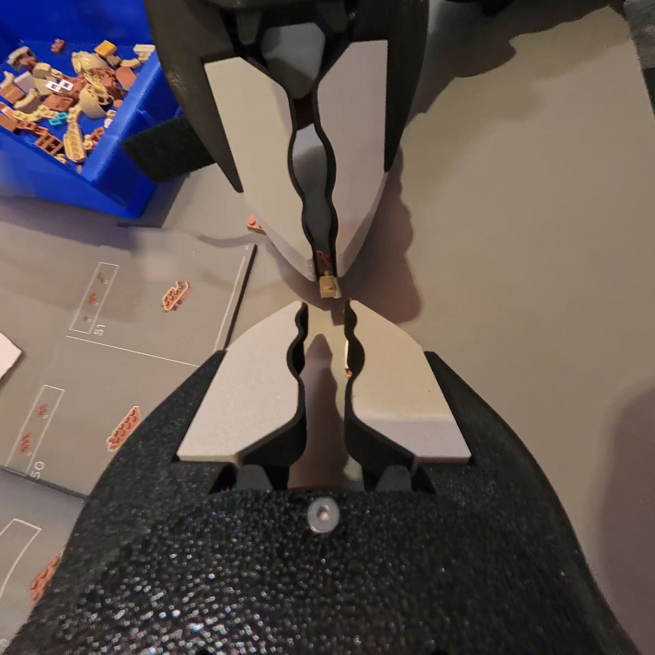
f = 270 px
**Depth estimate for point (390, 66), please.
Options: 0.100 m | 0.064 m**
0.100 m

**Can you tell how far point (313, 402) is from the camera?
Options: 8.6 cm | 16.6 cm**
16.6 cm

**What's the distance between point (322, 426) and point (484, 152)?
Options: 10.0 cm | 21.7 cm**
21.7 cm

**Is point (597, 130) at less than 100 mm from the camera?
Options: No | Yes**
No

